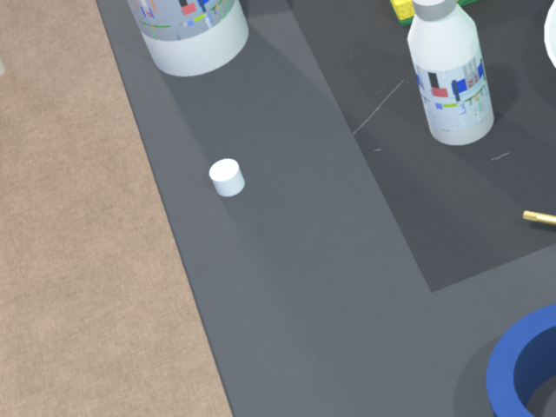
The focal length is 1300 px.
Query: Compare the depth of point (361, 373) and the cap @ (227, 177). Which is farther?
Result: The cap @ (227, 177), by depth.
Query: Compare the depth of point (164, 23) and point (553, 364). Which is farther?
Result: Point (164, 23), by depth.
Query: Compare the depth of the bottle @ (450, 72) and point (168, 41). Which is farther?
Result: Point (168, 41), by depth.
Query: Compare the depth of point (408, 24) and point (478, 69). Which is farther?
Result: Point (408, 24), by depth.
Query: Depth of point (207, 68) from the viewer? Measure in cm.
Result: Approximately 110.1 centimeters.
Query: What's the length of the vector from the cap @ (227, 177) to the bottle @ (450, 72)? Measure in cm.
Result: Estimated: 18.9 centimeters.
